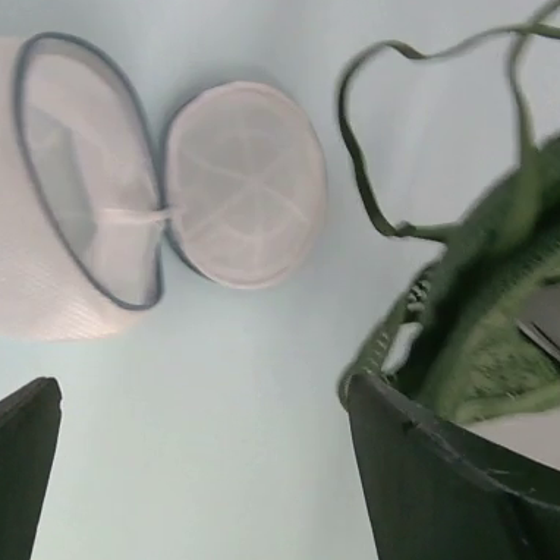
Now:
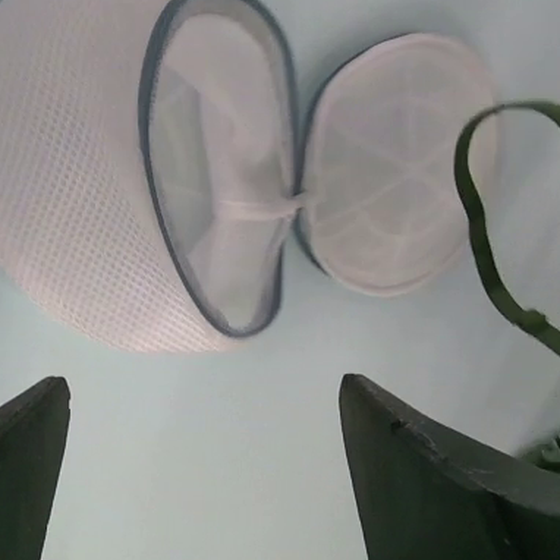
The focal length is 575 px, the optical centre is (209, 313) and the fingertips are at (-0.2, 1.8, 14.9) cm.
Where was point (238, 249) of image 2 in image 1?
[120, 249]
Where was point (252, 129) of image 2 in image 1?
[117, 155]
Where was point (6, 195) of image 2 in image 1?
out of view
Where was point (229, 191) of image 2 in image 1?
[105, 201]
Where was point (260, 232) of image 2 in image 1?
[137, 233]
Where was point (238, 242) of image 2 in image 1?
[119, 242]
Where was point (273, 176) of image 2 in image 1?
[141, 193]
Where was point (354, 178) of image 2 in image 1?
[208, 192]
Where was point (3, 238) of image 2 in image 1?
out of view
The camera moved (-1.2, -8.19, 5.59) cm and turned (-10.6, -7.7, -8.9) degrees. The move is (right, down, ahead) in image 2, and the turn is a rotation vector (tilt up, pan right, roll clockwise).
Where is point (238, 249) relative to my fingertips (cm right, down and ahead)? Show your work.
Match in image 1: (120, 249)
Lens distortion: small
Corrected for the turn = (120, 249) rotated by (10.6, 7.7, 8.9) degrees = (216, 132)
Shift in y = 132 - 249 = -117 px
Pixels from centre = 132 - 313 = -181 px
Depth = (focal length * move down - pixels from centre * move ahead) / shift = (575 * (-8.19) - (-181) * 5.59) / (-117) = (-4709.25 - (-1011.79)) / (-117) = -3697.46 / (-117) = 31.6 cm
Right of the camera = (x - centre x) * depth / focal length = (238 - 209) * 31.6 / 575 = 1.6 cm
Down from the camera = (y - centre y) * depth / focal length = (249 - 313) * 31.6 / 575 = -3.5 cm
Offset = (right, down, depth) - fingertips = (1.6, -3.5, 31.6) - (-0.2, 1.8, 14.9) = (1.8, -5.3, 16.7) cm
If I closed now, would that point be between the fingertips? no
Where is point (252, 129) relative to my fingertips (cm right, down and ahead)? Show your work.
Match in image 1: (117, 155)
Lens distortion: small
Corrected for the turn = (117, 155) rotated by (10.6, 7.7, 8.9) degrees = (227, 28)
Shift in y = 28 - 129 = -101 px
Pixels from centre = 28 - 313 = -285 px
Depth = (focal length * move down - pixels from centre * move ahead) / shift = (575 * (-8.19) - (-285) * 5.59) / (-101) = (-4709.25 - (-1593.15)) / (-101) = -3116.1 / (-101) = 30.9 cm
Right of the camera = (x - centre x) * depth / focal length = (252 - 209) * 30.9 / 575 = 2.3 cm
Down from the camera = (y - centre y) * depth / focal length = (129 - 313) * 30.9 / 575 = -9.9 cm
Offset = (right, down, depth) - fingertips = (2.3, -9.9, 30.9) - (-0.2, 1.8, 14.9) = (2.5, -11.7, 16.0) cm
If I closed now, would that point be between the fingertips? no
